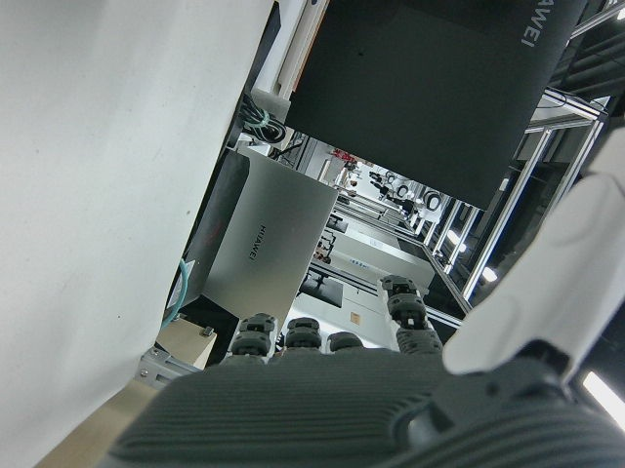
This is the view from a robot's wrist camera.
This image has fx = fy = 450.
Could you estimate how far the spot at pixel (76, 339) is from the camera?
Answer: 34.9 cm
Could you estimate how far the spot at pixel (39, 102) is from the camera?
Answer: 21.0 cm
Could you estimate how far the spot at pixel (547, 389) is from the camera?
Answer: 7.2 cm
